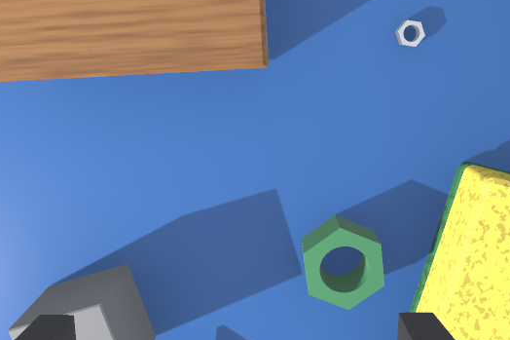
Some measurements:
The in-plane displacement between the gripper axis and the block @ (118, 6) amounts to 37 mm to the left and 79 mm up.
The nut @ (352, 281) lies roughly 108 mm from the fingertips.
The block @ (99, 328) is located 94 mm from the end effector's fingertips.
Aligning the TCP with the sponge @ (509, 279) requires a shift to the right.
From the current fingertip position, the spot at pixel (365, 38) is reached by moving 48 mm to the right, 70 mm up and 103 mm forward.
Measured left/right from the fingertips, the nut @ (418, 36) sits 69 mm to the right.
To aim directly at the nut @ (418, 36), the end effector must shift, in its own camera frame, up.
